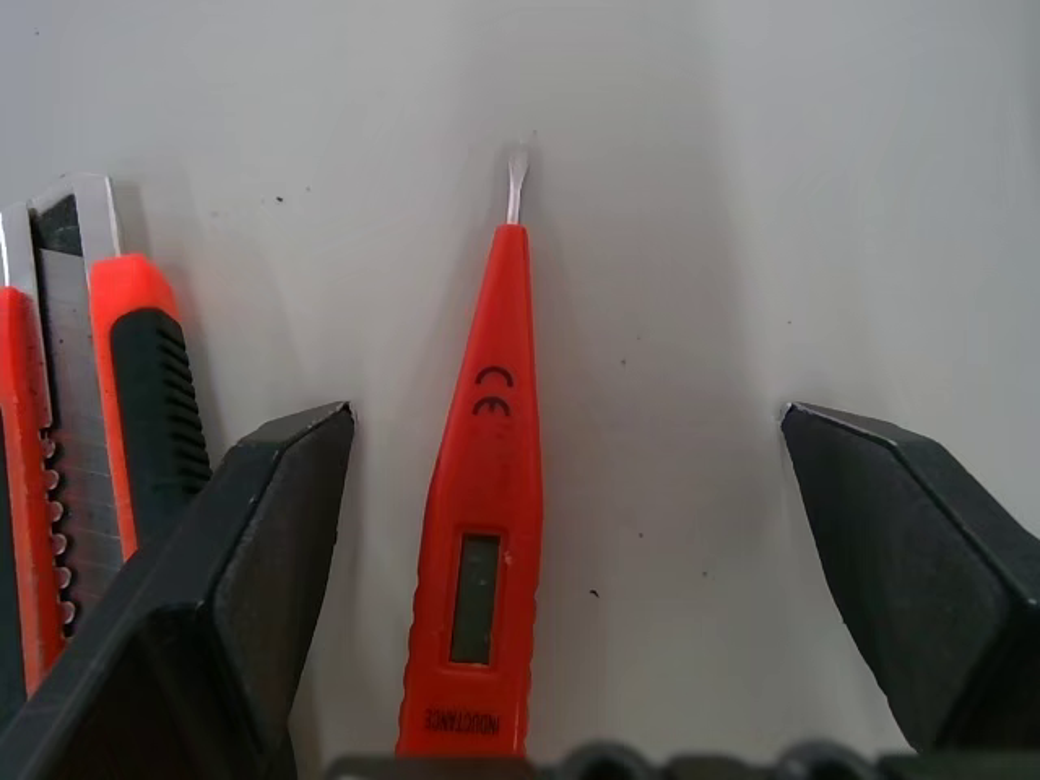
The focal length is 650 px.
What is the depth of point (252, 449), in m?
0.074
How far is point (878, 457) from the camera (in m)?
0.076
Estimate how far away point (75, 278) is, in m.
0.102
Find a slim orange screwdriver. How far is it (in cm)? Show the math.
Location: (472, 641)
Edges: (440, 448), (540, 457)
Apparent span = sqrt((540 - 440)^2 + (457 - 448)^2) = 100 px
Physical span ≈ 1.4 cm
Depth = focal length * physical span / apparent span = 650 * 1.4 / 100 = 9.1 cm
